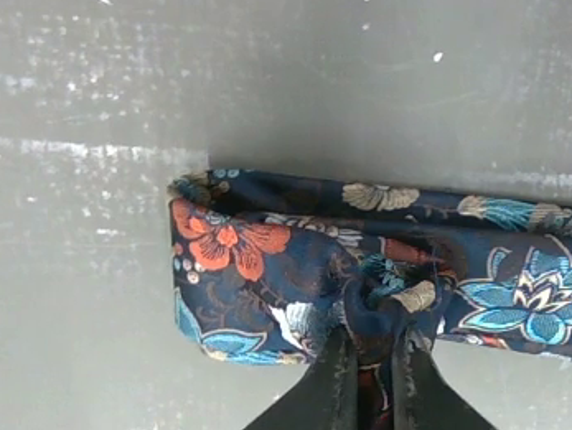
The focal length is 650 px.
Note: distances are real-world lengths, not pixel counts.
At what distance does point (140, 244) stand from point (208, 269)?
39 mm

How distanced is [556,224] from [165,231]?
0.103 m

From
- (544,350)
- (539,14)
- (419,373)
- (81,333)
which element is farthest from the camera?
(81,333)

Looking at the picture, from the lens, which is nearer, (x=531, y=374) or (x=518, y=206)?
(x=518, y=206)

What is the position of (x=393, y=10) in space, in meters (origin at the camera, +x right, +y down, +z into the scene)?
(0.025, -0.047, 0.149)

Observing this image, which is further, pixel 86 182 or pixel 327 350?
pixel 86 182

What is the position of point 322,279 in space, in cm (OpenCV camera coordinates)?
(0.8, 1.4, 14.0)

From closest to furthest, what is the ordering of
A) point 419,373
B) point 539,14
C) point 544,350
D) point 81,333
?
point 419,373, point 539,14, point 544,350, point 81,333

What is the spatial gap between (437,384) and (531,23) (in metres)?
0.089

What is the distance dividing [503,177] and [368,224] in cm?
3.7

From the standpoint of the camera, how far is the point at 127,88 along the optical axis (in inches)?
6.57

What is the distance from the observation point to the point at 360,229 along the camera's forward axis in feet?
0.511

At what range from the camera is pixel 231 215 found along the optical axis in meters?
0.166

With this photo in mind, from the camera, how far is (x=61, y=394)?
0.209 metres

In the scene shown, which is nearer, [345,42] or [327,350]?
[327,350]

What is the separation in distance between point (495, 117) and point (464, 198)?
2.1 cm

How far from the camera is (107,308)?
7.62 inches

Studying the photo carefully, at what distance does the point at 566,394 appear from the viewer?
18.1cm

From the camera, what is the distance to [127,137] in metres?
0.172

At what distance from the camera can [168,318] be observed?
192mm

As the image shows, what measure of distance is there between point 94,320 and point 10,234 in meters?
0.033

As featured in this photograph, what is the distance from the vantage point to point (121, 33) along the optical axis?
0.532ft

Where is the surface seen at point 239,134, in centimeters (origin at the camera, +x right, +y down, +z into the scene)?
(-1.1, -2.0, 16.7)
